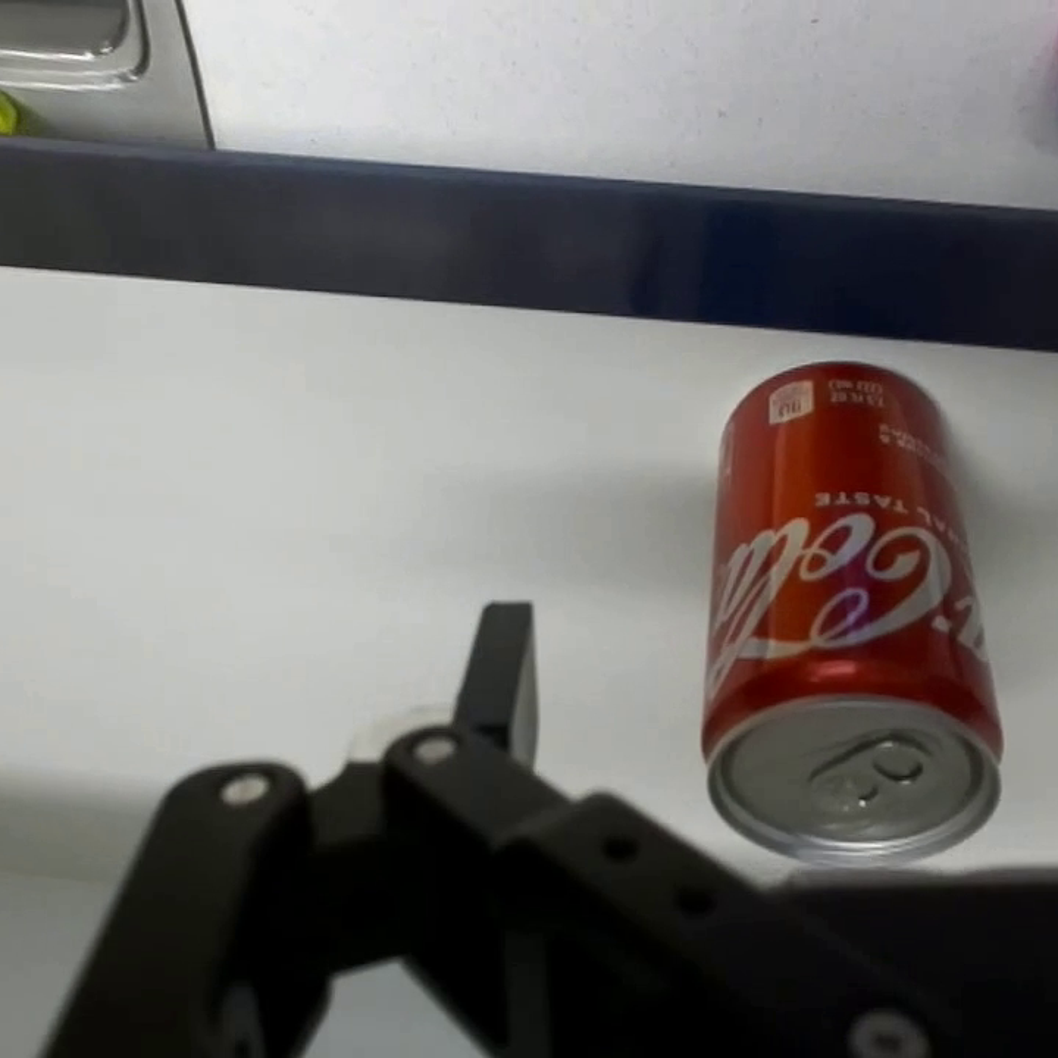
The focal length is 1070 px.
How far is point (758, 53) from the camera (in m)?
0.844
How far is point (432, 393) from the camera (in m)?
0.277
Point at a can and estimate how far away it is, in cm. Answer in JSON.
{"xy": [850, 695], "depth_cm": 18.9}
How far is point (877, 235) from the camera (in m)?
0.286
